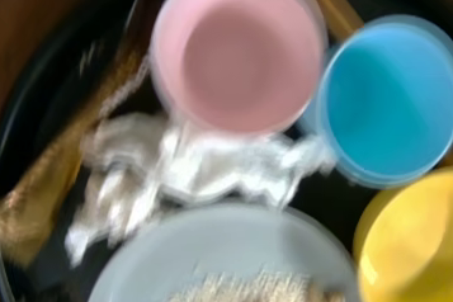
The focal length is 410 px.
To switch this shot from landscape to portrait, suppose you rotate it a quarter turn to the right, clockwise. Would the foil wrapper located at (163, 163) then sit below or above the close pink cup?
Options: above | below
above

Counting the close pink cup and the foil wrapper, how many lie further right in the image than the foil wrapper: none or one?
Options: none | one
one

